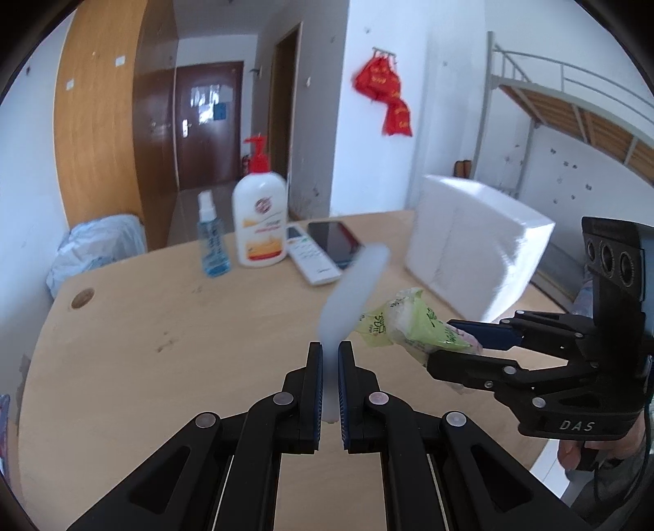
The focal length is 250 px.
Hey, which is nearer the camera, the thin white tissue sheet seen at x=354, y=290 or point x=327, y=156? Reply in plain English.
The thin white tissue sheet seen at x=354, y=290, I think.
the depth at the white box seen at x=470, y=245? Reply in plain English.
I'd estimate 28.6 cm.
Which is further into the scene, the wooden table seen at x=164, y=327 or point x=316, y=174? Reply in plain English.
Point x=316, y=174 is the farther one.
Which lies at a shorter distance from the camera: point x=512, y=209 or point x=469, y=402? Reply in plain English.
Point x=469, y=402 is closer to the camera.
